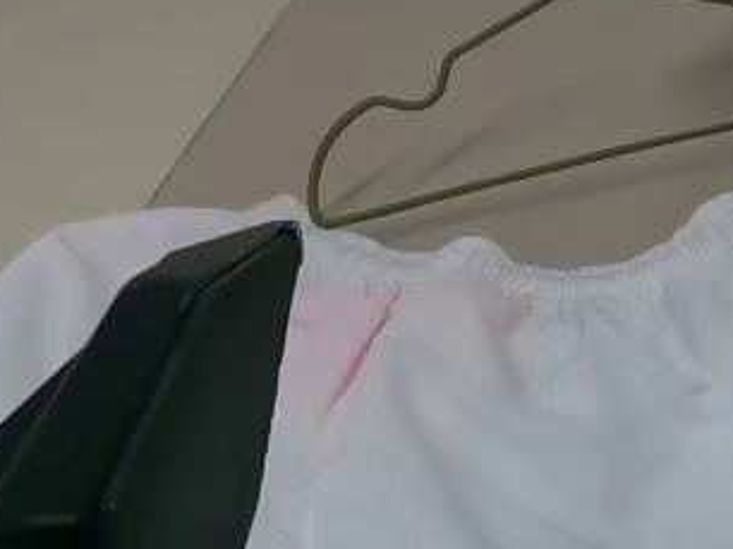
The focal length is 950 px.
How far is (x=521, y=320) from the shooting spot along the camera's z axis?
1.119ft

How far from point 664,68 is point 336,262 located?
224mm

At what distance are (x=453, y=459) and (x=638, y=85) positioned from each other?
26.8 centimetres

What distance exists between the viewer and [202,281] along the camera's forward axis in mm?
84

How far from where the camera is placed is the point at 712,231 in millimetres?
339

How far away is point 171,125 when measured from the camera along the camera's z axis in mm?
551

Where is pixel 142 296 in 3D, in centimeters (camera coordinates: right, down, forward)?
(-1.8, 0.2, 8.3)

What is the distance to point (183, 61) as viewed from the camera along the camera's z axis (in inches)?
24.33

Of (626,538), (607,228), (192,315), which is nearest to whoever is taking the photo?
(192,315)

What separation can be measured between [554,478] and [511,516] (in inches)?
0.73

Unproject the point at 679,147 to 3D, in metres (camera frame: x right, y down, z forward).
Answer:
(0.147, -0.060, 0.432)

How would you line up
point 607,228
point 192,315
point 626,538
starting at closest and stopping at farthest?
1. point 192,315
2. point 626,538
3. point 607,228

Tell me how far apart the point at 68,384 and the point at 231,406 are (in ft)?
0.05

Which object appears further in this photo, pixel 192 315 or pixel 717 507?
pixel 717 507

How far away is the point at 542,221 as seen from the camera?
41.3 centimetres

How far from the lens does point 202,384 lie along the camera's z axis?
0.08 m

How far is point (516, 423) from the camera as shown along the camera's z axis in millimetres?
306

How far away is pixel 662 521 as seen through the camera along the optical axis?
0.28m

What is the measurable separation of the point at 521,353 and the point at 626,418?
0.04 metres

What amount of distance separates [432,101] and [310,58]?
111 millimetres

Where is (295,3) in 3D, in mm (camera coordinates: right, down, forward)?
(-48, -188, 662)

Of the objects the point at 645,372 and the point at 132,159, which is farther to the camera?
the point at 132,159

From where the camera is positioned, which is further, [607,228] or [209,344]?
[607,228]
